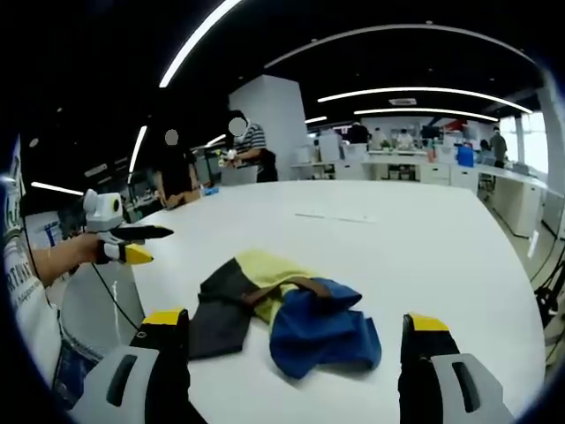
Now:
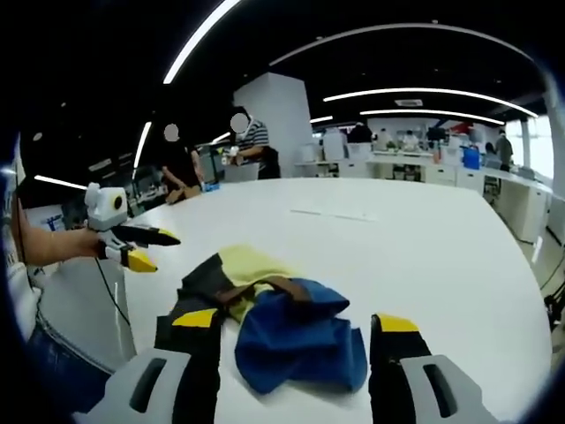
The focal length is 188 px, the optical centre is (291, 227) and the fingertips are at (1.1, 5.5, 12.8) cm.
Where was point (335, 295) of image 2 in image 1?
[349, 291]
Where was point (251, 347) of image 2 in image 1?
[285, 340]
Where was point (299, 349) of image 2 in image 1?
[325, 337]
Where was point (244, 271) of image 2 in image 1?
[266, 274]
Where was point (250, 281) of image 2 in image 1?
[274, 282]
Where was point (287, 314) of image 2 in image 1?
[313, 308]
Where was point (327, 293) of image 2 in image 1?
[343, 290]
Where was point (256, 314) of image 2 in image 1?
[287, 310]
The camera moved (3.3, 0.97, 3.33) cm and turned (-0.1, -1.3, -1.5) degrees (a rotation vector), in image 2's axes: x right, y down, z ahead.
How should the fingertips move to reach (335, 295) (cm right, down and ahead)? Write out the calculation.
Same point in image 1: (349, 291)
Lens distortion: too large to triangulate
Estimated depth ≈ 21.0 cm
Right of the camera ≈ 5.2 cm
Down from the camera ≈ 8.1 cm
From the fingertips = (right, down, depth) − fingertips = (5.2, 8.1, 21.0) − (1.1, 5.5, 12.8) = (4.1, 2.6, 8.2) cm
Between the fingers? no
